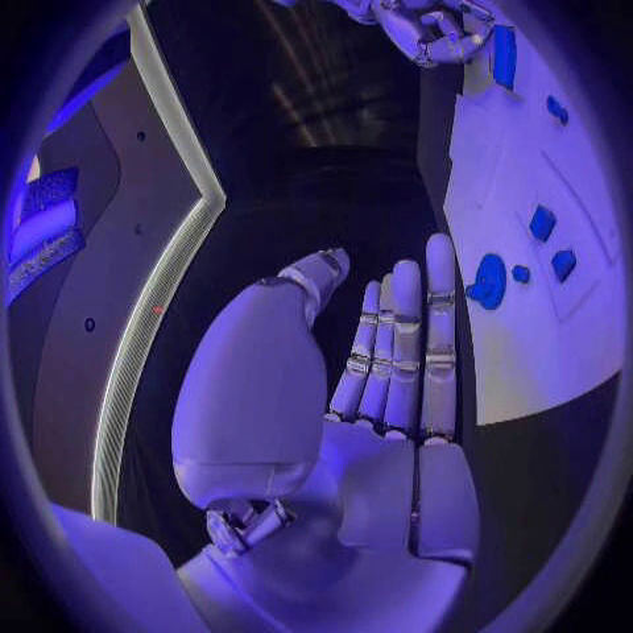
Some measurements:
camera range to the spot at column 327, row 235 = 849 millimeters
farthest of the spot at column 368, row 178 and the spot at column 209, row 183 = The spot at column 209, row 183
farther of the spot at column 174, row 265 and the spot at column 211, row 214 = The spot at column 211, row 214
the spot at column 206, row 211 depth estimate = 1255 millimeters
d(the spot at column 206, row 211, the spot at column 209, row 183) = 213 millimeters
